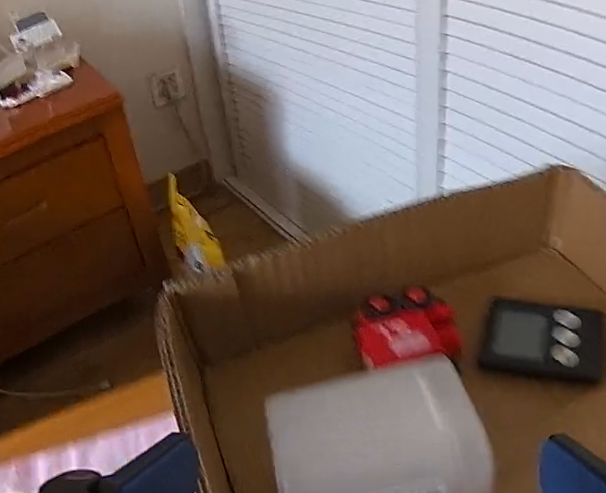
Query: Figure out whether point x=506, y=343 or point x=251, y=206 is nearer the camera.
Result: The nearer one is point x=506, y=343.
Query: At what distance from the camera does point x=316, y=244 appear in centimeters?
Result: Approximately 30.1 cm.
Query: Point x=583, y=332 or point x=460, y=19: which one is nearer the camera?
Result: Point x=583, y=332 is in front.
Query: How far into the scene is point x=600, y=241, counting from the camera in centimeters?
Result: Somewhere near 31.1 cm.
